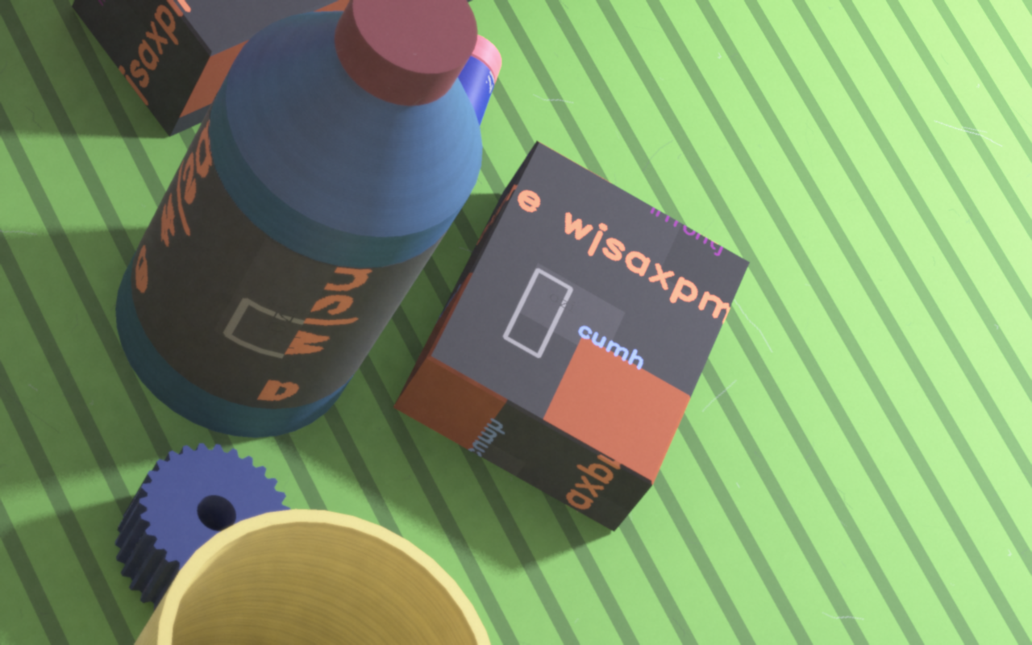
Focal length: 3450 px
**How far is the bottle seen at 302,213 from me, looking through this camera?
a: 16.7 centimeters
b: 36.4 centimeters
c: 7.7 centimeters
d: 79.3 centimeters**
d

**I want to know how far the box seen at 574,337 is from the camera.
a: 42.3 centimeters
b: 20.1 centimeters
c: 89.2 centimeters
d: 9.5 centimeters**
c

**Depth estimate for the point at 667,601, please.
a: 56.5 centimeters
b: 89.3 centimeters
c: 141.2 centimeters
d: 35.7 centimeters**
b

